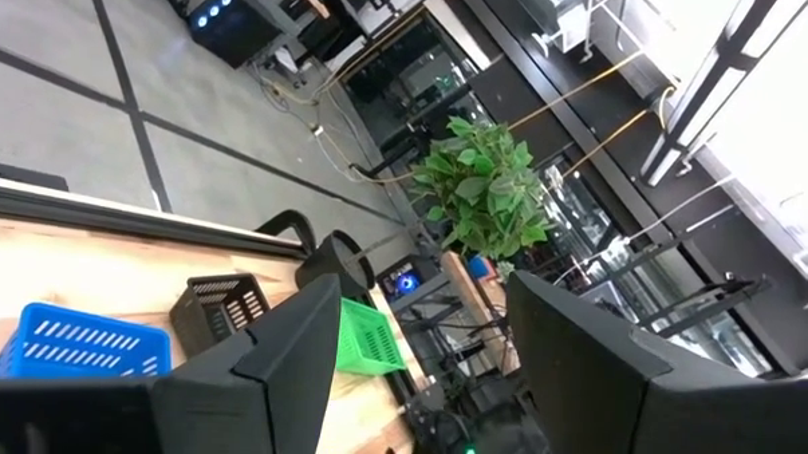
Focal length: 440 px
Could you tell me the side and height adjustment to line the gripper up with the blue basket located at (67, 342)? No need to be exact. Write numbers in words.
left twenty-five centimetres, down fifteen centimetres

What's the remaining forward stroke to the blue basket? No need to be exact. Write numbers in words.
eighteen centimetres

